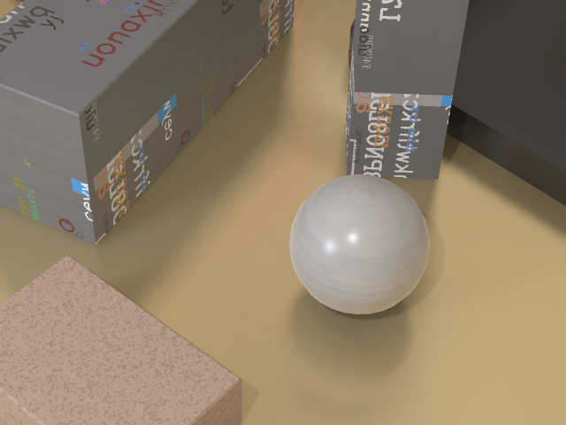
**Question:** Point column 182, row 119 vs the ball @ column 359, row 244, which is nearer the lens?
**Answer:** ball @ column 359, row 244

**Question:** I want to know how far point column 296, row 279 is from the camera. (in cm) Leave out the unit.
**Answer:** 47.9

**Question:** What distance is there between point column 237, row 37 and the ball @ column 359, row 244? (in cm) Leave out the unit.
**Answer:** 16.2

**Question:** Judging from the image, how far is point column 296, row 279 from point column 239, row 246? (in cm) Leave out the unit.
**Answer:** 3.1

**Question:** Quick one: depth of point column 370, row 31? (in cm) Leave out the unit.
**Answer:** 46.7

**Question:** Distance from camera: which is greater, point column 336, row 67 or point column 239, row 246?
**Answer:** point column 336, row 67

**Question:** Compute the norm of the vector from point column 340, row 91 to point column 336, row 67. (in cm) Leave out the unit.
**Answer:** 2.0

